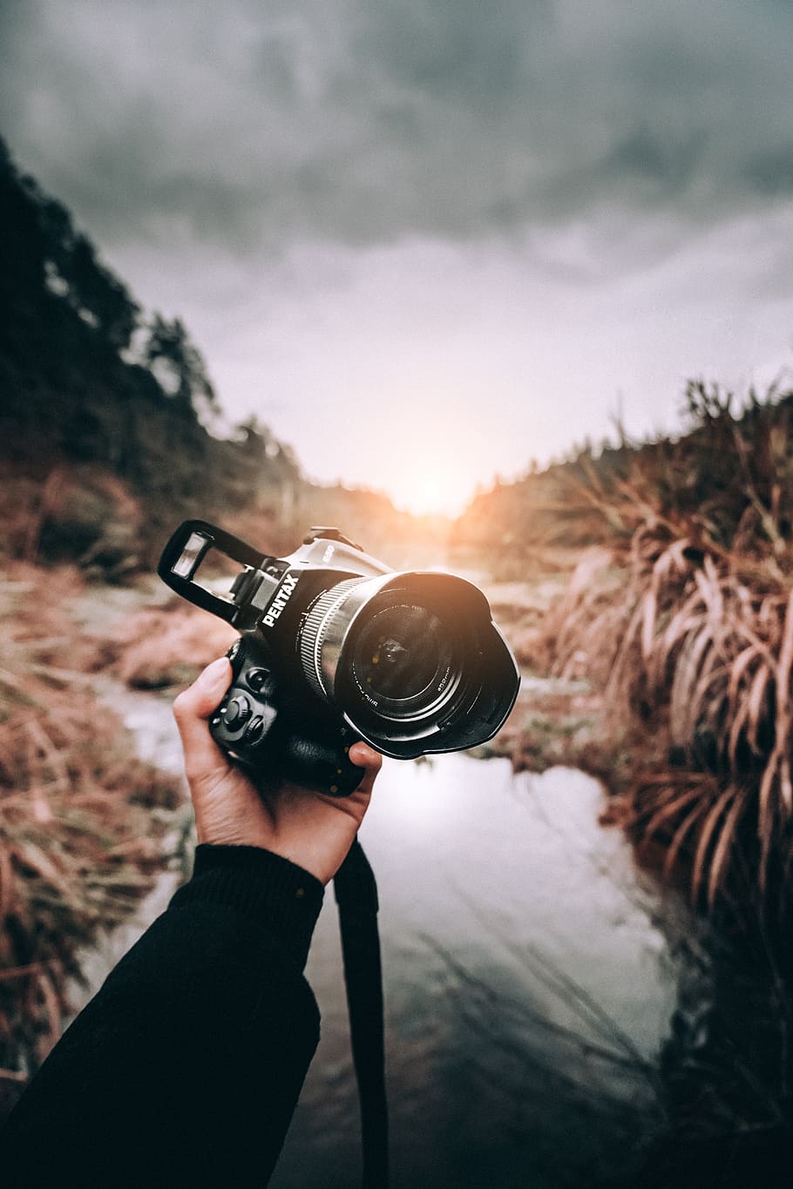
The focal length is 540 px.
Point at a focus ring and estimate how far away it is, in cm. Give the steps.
Position in the image: (320, 631)
Endpoints: (308, 683), (339, 583)
Span in pixels = √((339 - 308)² + (683 - 583)²) = 105 px
True span ≈ 5.5 cm
Distance from the camera = focal length × true span / span in pixels = 540 × 5.5 / 105 = 28.3 cm
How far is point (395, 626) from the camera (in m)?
0.278
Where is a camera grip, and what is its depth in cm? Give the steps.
Position in the image: (280, 733)
Endpoints: (228, 690), (353, 791)
Span in pixels = √((353 - 228)² + (791 - 690)²) = 161 px
True span ≈ 8.8 cm
Distance from the camera = focal length × true span / span in pixels = 540 × 8.8 / 161 = 29.5 cm
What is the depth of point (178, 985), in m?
0.206
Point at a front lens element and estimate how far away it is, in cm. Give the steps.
Position in the image: (402, 658)
Endpoints: (392, 713), (413, 604)
Span in pixels = √((413 - 392)² + (713 - 604)²) = 111 px
True span ≈ 5.7 cm
Distance from the camera = focal length × true span / span in pixels = 540 × 5.7 / 111 = 27.7 cm
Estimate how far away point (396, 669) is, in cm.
28.0
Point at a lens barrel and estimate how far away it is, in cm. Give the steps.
Position in the image: (410, 661)
Endpoints: (307, 616), (511, 704)
Span in pixels = √((511 - 307)² + (704 - 616)²) = 222 px
True span ≈ 11.2 cm
Distance from the camera = focal length × true span / span in pixels = 540 × 11.2 / 222 = 27.2 cm
